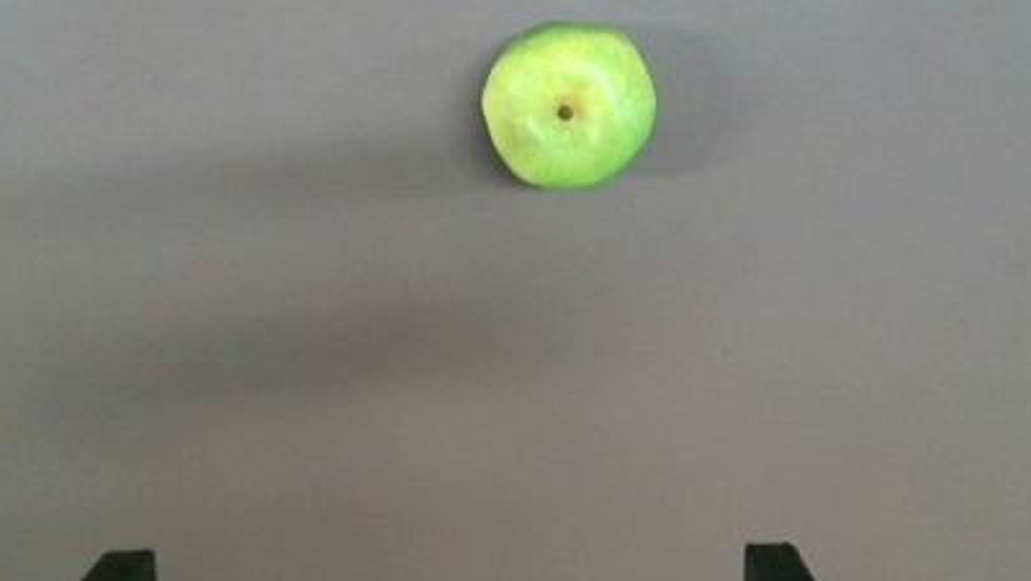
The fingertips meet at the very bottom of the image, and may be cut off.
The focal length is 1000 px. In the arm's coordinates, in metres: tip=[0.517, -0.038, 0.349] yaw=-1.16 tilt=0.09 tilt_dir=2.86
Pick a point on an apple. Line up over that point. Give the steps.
Apple: pixel (572, 106)
Going straight down, the gripper lands at: (527, 194)
Offset right in the image ~ 0.023 m
Offset up in the image ~ 0.050 m
Image right, in the arm's axes = (cos(yaw), sin(yaw)) = (cos(-1.16), sin(-1.16)) = (0.399, -0.917)
Image up, in the arm's axes = (-sin(yaw), cos(yaw)) = (0.917, 0.399)
Move = offset right * image right + offset up * image up = 0.023 * (0.399, -0.917) + 0.050 * (0.917, 0.399) = (0.055, -0.001) m
Goal = tip + move = (0.517, -0.038) + (0.055, -0.001) = (0.572, -0.039) m
Distance to move = sqrt(0.055**2 + (-0.001)**2) = 0.055 m
Lined up before the move (within 0.02 m)? 0.055 >= 0.02, so no
